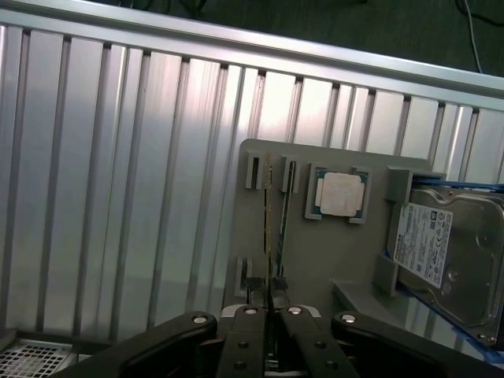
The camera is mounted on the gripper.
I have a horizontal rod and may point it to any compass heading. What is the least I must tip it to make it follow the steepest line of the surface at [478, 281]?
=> 87°.
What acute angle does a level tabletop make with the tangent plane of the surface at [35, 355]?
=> 87°.
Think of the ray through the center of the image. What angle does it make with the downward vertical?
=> 5°.
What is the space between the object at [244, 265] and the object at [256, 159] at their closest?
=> 7 cm.
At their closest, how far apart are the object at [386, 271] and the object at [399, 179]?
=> 6 cm.
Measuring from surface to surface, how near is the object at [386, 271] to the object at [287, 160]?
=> 11 cm.
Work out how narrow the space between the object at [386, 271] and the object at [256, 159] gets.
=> 15 cm.
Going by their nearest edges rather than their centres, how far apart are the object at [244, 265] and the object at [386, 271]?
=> 13 cm.
